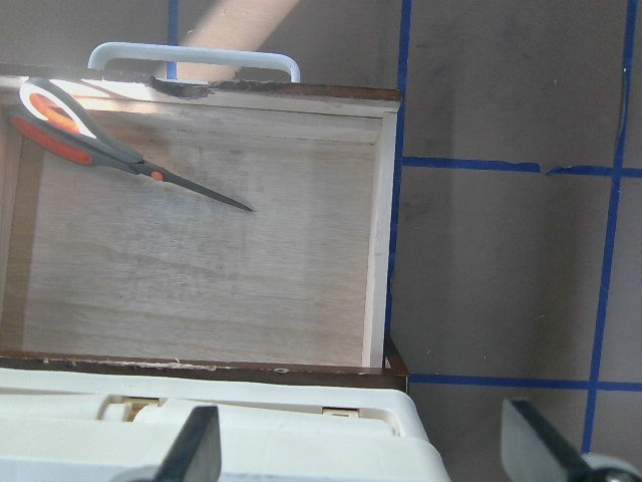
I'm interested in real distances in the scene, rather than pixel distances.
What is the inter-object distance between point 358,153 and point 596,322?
1.102 ft

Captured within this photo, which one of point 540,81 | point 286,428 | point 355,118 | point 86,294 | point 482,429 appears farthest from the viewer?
point 482,429

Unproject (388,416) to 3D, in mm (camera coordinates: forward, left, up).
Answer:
(266, -38, -99)

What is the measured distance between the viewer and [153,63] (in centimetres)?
48.3

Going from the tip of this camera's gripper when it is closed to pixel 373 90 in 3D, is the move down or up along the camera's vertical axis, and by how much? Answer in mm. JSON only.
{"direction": "up", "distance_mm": 166}

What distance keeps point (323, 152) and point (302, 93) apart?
70mm

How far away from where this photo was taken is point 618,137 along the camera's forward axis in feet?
1.607

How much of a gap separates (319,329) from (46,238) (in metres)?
0.238

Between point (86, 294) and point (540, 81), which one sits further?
point (540, 81)

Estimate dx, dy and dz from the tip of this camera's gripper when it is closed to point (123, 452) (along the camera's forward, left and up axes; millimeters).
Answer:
(53, 104, -39)

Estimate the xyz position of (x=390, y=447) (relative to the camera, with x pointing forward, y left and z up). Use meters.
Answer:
(0.229, -0.034, -0.101)

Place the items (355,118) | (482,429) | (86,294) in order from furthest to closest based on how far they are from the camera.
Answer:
(482,429) > (86,294) > (355,118)

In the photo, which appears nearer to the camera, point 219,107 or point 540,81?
point 219,107

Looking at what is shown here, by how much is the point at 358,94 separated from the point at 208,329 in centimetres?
21.8

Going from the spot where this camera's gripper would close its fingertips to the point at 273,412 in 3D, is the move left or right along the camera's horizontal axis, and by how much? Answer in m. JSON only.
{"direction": "left", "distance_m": 0.040}

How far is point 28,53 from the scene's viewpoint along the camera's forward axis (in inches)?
18.97

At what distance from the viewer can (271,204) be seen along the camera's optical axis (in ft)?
1.276

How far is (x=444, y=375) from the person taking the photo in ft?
1.683

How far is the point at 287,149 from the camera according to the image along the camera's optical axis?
0.391m

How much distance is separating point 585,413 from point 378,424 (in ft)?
1.253

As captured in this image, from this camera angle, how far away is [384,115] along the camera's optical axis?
345 millimetres

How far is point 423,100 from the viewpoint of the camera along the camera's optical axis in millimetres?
486

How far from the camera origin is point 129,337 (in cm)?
37.9

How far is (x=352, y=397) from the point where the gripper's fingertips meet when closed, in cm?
12.5

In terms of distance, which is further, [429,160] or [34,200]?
[429,160]

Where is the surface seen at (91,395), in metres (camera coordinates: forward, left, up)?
(0.267, 0.132, -0.087)

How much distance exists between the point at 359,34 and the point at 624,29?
0.275 meters
